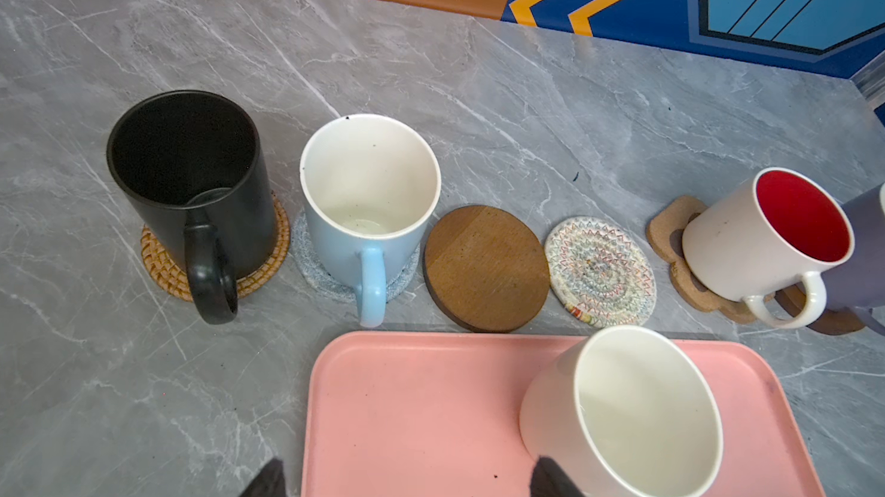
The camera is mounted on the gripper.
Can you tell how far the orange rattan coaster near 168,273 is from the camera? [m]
0.294 meters

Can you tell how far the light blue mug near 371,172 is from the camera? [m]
0.289 meters

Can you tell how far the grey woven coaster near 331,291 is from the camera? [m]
0.310 meters

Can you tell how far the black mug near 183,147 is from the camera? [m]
0.273 meters

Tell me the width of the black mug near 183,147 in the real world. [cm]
7.3 centimeters

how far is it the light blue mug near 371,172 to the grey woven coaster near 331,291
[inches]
3.6 inches

